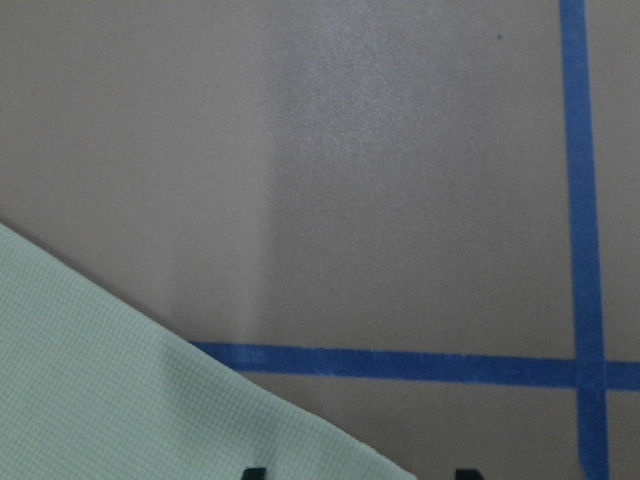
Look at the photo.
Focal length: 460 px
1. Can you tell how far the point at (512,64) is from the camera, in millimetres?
Close to 181 mm.
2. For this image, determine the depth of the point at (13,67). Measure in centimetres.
19.6 cm or so.
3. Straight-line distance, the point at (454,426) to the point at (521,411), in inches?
0.9 in or so.
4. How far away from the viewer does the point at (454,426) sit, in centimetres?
The camera is 16.0 cm from the point at (454,426).
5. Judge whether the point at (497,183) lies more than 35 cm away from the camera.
No
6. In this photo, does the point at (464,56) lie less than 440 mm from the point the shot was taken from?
Yes
